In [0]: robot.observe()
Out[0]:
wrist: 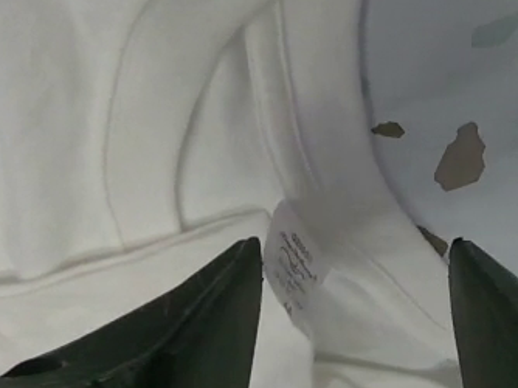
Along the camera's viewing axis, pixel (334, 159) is 0.173 m out.
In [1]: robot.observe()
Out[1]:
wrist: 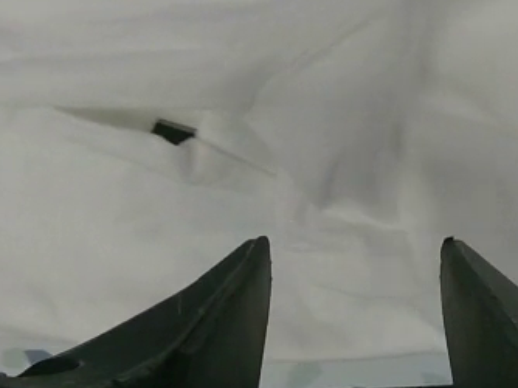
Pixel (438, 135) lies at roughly 0.197 m from the camera.
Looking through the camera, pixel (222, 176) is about 0.218 m away.
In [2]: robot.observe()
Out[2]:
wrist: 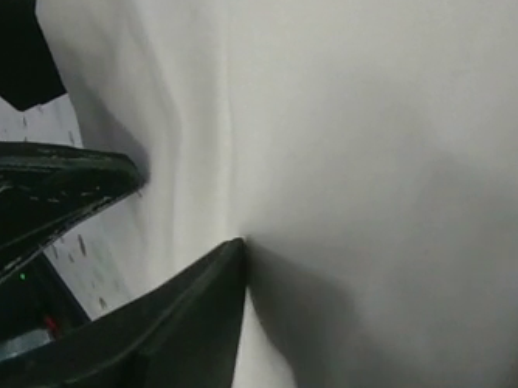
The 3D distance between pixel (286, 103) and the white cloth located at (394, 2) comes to 0.037 m.
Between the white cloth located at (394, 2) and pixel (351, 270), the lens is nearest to the white cloth located at (394, 2).
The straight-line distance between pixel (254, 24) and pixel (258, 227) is 0.046 m.
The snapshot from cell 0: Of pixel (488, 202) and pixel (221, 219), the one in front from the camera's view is pixel (488, 202).
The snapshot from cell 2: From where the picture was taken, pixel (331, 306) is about 0.123 m away.
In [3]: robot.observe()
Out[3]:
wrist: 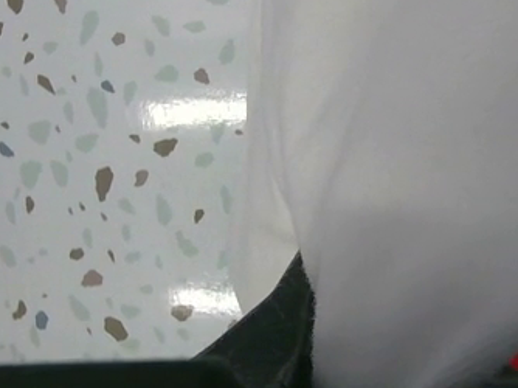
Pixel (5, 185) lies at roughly 0.474 m from the camera.
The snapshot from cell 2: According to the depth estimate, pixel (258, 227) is 0.144 m from the camera.
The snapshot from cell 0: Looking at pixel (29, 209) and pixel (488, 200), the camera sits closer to pixel (488, 200).
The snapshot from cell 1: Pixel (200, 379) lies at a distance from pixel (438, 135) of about 0.136 m.
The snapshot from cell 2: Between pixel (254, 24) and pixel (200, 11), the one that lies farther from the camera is pixel (200, 11).
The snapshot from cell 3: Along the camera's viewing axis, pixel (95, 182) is 0.429 m out.
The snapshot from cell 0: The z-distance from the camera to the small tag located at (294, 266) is 0.184 m.
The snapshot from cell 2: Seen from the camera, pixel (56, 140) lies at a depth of 0.434 m.
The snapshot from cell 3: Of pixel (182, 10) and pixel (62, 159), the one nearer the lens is pixel (182, 10).
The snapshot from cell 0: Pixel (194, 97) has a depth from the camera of 0.173 m.
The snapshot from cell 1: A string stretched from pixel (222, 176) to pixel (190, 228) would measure 0.027 m.
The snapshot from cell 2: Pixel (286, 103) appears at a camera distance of 0.125 m.
